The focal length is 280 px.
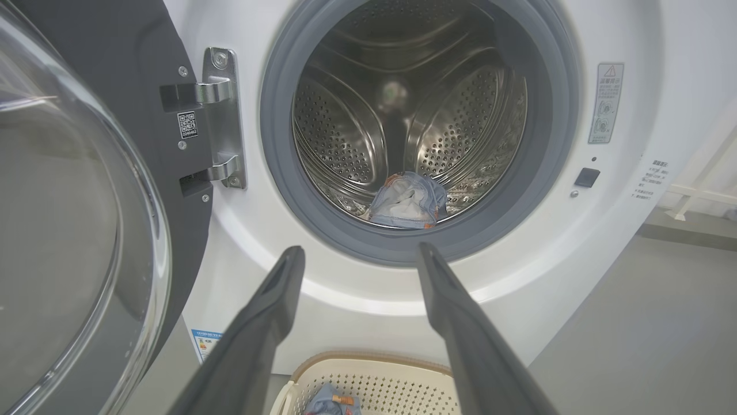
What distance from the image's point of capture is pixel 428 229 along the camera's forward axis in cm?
43.0

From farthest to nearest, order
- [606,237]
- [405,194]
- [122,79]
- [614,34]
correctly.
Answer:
[405,194] > [606,237] > [614,34] > [122,79]

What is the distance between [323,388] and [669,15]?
576 mm

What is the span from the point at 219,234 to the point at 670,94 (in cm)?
48.7

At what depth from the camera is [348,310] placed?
39.2 centimetres

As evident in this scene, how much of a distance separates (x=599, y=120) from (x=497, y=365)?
32.6 centimetres

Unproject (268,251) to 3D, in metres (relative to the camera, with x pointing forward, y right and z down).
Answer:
(0.358, -0.125, 0.066)

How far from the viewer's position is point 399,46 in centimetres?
55.2

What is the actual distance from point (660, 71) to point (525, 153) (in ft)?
0.447

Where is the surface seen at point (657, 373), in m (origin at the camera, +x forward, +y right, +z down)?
(0.603, 0.666, 0.400)

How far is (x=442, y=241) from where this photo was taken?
379 millimetres

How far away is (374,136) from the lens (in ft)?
2.181

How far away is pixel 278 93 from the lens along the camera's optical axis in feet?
0.890

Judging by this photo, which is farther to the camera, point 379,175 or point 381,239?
point 379,175

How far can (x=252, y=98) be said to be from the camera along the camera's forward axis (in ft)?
0.900

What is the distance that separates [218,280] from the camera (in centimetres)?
36.4

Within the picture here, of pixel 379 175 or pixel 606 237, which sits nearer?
pixel 606 237

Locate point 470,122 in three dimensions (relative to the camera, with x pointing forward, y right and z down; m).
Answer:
(0.648, 0.237, -0.175)

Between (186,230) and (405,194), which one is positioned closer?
(186,230)

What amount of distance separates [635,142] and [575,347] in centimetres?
58.0

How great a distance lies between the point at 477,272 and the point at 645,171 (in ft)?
0.717

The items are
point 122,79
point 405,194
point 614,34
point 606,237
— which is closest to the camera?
point 122,79

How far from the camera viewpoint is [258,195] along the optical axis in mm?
323
